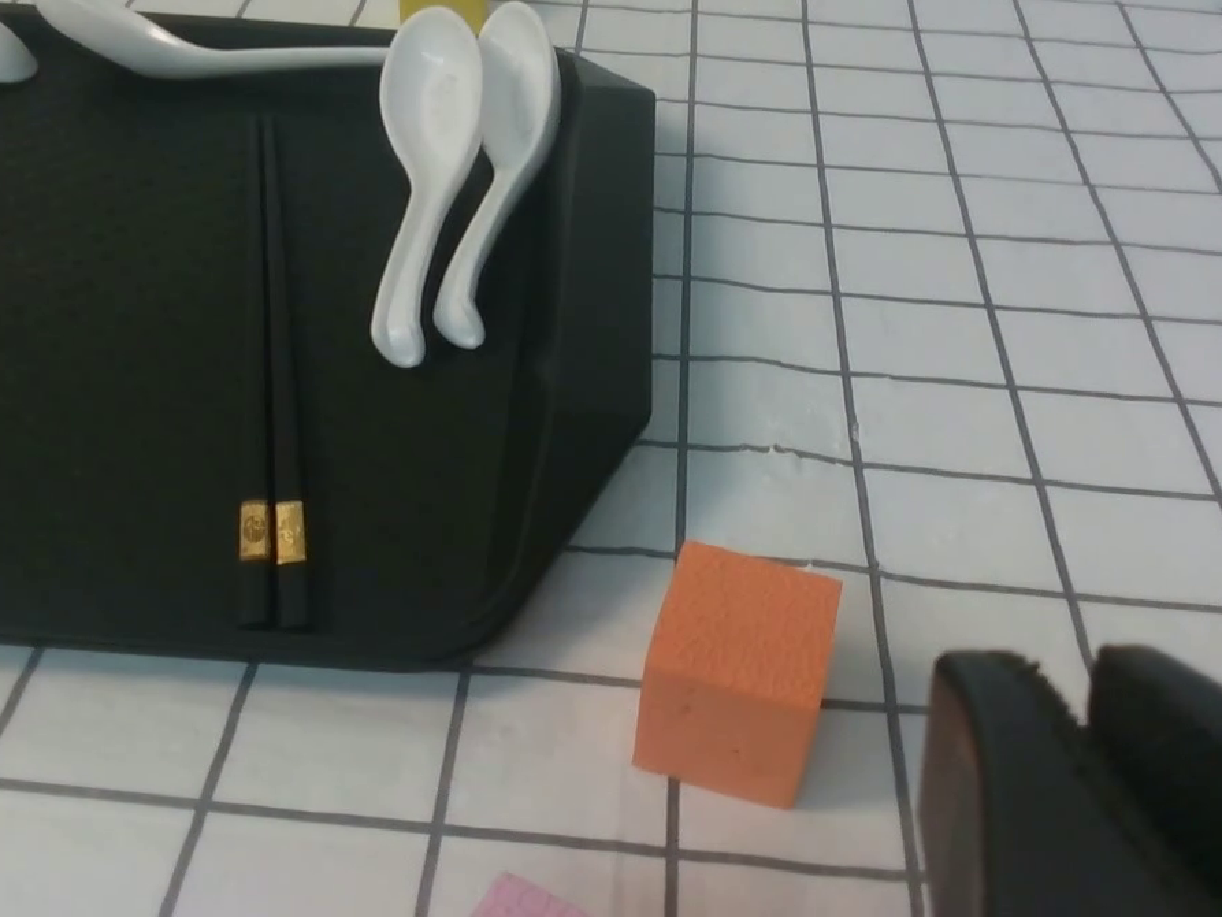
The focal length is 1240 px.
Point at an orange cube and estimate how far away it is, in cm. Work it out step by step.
Position in the image: (738, 672)
Edge pixels: (707, 788), (765, 559)
Span in pixels = sqrt((765 - 707)^2 + (788 - 559)^2) = 236 px
True span ≈ 4.9 cm
Distance from the camera = focal length * true span / span in pixels = 1240 * 4.9 / 236 = 25.7 cm
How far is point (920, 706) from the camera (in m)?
0.272
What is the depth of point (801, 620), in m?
0.245
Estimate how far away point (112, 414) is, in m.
0.335
